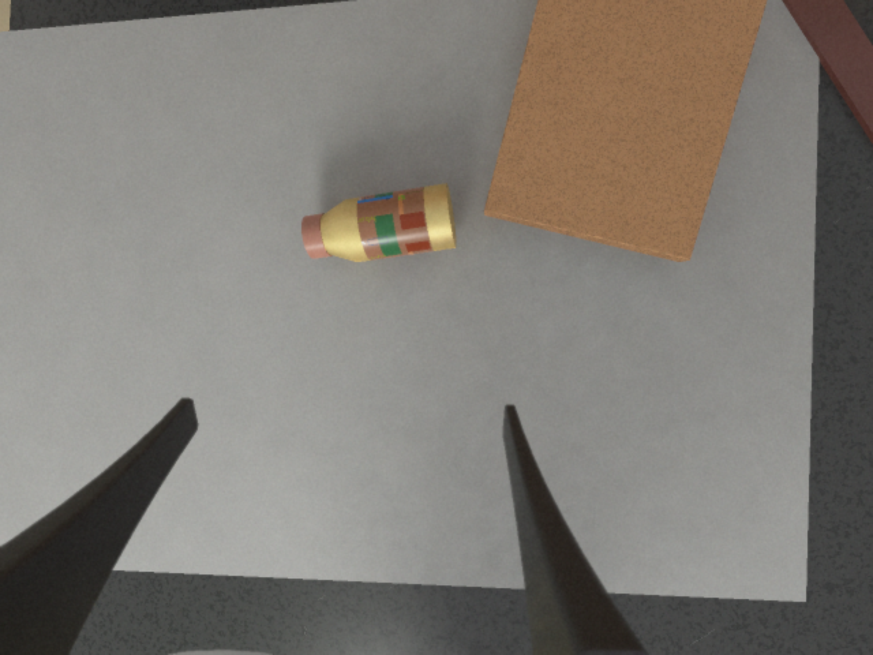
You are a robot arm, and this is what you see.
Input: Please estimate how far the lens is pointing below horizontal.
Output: about 82°
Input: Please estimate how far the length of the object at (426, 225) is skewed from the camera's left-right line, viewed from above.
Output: about 8°
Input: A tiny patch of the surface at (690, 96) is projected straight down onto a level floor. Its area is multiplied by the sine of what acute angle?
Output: about 90°
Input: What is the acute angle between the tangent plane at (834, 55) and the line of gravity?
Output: about 89°
